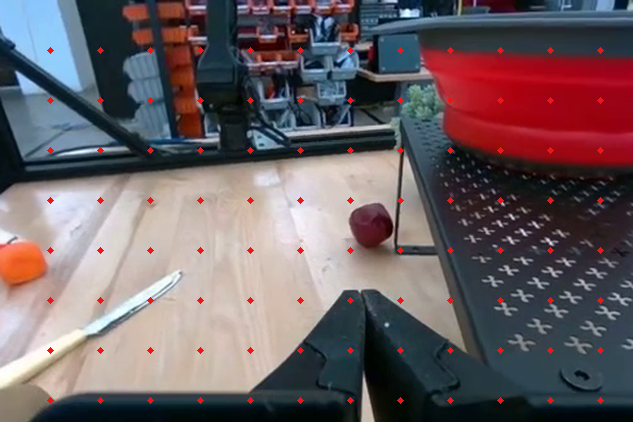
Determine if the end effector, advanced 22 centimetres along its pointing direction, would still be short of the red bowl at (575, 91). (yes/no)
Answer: no
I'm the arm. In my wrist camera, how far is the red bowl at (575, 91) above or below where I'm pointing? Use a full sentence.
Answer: Viewed through the wrist-mounted camera, the red bowl at (575, 91) is displaced vertically from the gripper's boresight by 5.1 centimetres up.
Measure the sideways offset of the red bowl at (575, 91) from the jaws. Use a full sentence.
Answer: With respect to the gripper tips, the lateral displacement of the red bowl at (575, 91) is 11.2 centimetres to the right.
